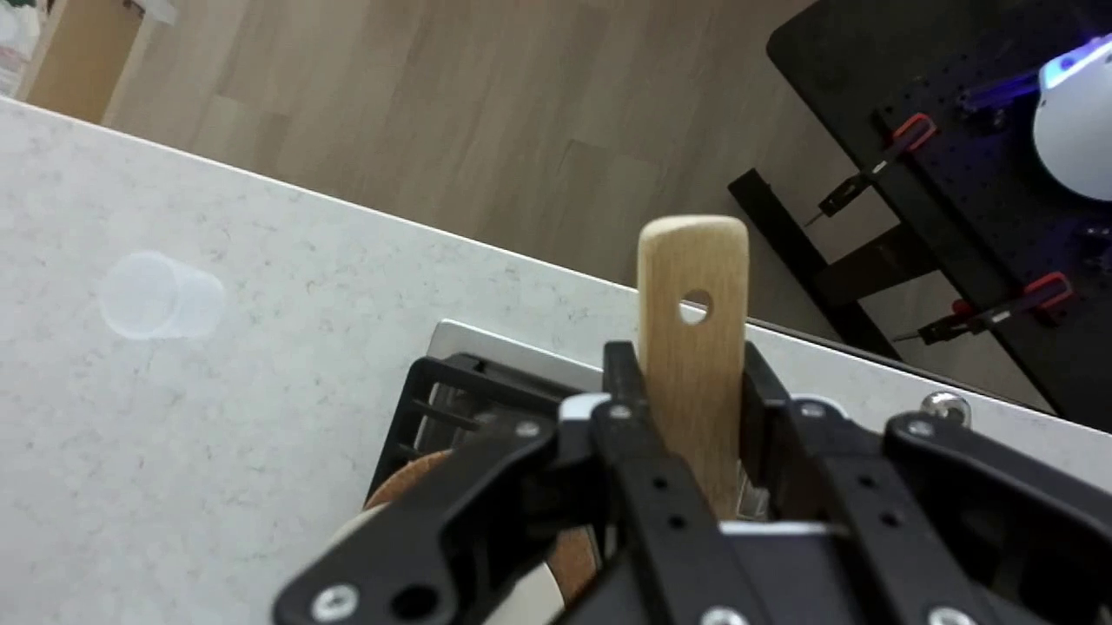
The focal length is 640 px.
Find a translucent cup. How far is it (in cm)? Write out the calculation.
Location: (160, 298)
Edges: (98, 295), (223, 295)
Apparent size = 223 - 98 = 125 px
True size ≈ 11.6 cm
Distance from the camera = focal length * true size / apparent size = 640 * 11.6 / 125 = 59.4 cm
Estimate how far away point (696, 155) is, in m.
1.503
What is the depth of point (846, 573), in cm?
8.7
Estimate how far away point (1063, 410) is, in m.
0.658
